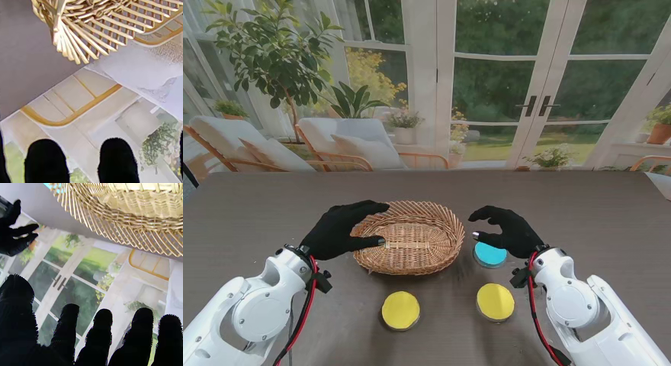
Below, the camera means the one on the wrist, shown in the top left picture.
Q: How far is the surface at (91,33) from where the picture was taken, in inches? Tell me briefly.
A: Approximately 12.6in.
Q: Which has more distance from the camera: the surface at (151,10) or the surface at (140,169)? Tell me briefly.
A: That's the surface at (140,169).
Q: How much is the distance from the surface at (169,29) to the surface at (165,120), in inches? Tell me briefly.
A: 8.1in
